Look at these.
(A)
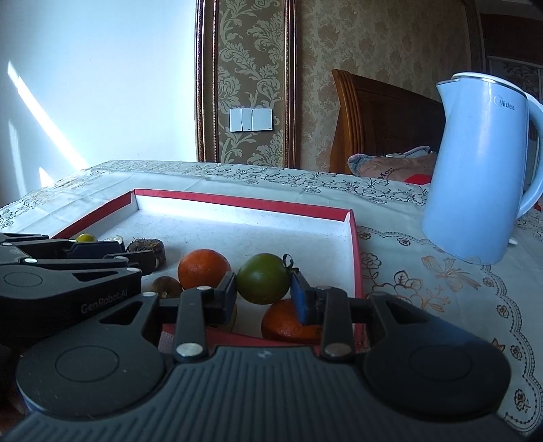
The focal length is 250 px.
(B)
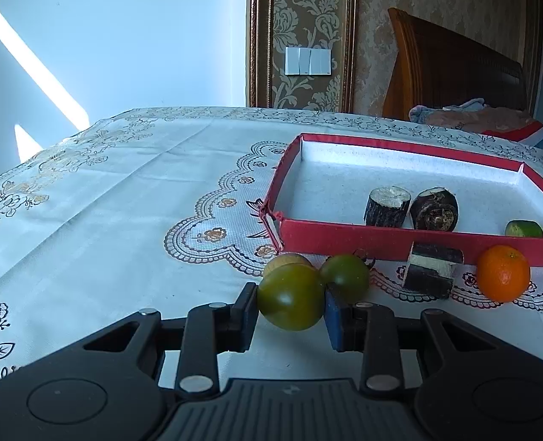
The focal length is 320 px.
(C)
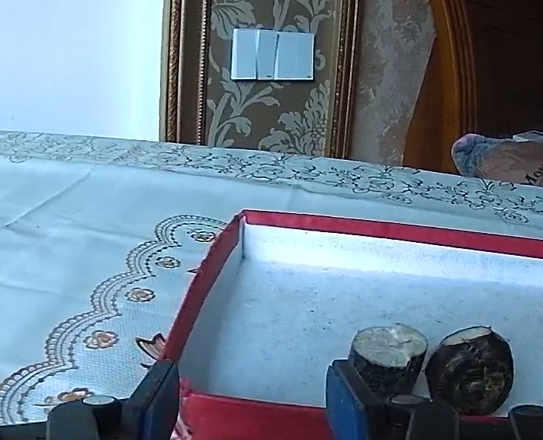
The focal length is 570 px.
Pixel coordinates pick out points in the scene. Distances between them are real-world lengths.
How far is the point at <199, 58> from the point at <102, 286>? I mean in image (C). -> 65.4 centimeters
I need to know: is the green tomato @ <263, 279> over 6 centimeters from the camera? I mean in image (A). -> yes
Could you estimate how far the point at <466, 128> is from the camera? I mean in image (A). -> 21.8 centimeters
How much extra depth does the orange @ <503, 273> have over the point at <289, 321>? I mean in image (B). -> 3.1 centimeters
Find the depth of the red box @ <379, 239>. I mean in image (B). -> 20.6 centimeters
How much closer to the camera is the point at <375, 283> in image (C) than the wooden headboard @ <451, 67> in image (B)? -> 84.4 centimeters
